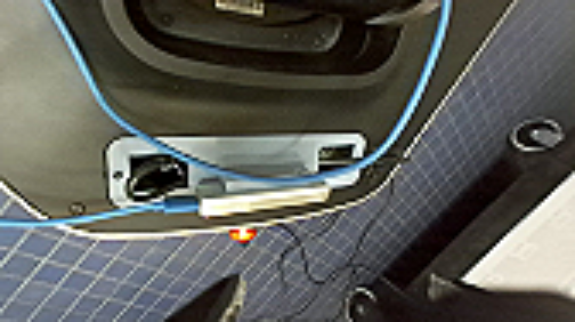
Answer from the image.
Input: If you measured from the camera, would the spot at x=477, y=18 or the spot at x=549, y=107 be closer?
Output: the spot at x=477, y=18
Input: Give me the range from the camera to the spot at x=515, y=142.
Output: 99.9 cm
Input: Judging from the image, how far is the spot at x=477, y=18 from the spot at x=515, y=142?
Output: 90.2 cm
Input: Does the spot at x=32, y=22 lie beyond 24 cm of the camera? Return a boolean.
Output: false
